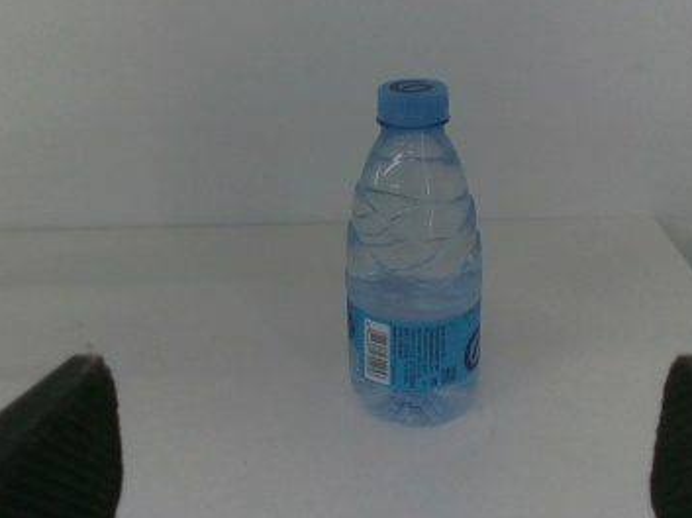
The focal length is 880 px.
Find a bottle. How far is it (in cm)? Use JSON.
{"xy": [412, 238], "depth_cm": 39.3}
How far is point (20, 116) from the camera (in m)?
0.617
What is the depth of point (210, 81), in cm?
60.3
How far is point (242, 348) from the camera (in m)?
0.495
